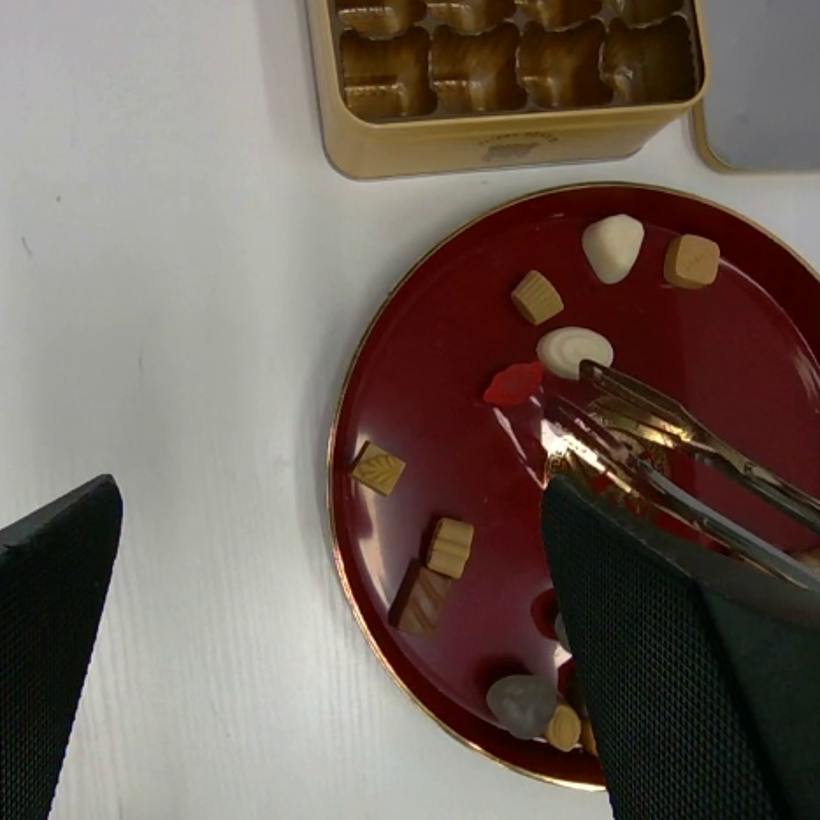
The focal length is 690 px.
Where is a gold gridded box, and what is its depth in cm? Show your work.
Location: (436, 78)
Edges: (318, 84), (704, 84)
Size in the image = 704 - 318 = 386 px
Actual size ≈ 18.5 cm
Depth = focal length × actual size / size in the image = 690 × 18.5 / 386 = 33.1 cm
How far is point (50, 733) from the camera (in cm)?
11.3
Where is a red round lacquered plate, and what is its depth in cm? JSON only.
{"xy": [759, 350], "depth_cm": 37.6}
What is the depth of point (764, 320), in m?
0.377
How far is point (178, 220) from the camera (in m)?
0.348
